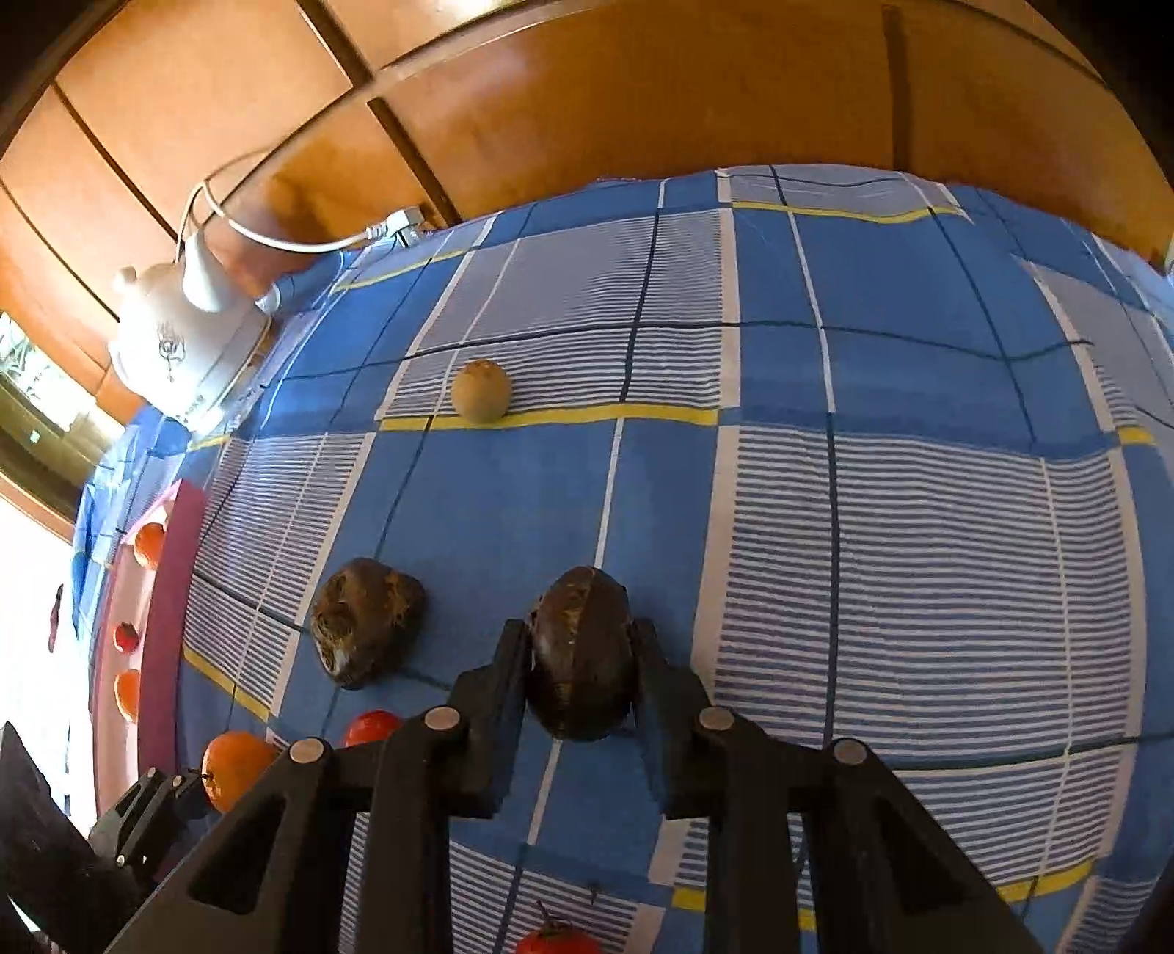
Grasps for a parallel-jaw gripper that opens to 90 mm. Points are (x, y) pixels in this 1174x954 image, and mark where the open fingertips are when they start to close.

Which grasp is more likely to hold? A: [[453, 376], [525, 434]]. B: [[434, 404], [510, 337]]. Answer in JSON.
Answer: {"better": "A", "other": "misses"}

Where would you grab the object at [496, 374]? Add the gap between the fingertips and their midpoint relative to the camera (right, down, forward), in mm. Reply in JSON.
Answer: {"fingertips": [[443, 434], [531, 367]], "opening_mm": 47, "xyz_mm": [-38, -48, 185]}

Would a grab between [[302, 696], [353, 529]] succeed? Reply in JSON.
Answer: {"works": false, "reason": "slips"}

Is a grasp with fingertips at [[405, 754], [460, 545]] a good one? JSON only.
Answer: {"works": false, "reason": "slips"}

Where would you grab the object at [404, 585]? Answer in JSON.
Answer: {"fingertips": [[349, 718], [399, 542]]}

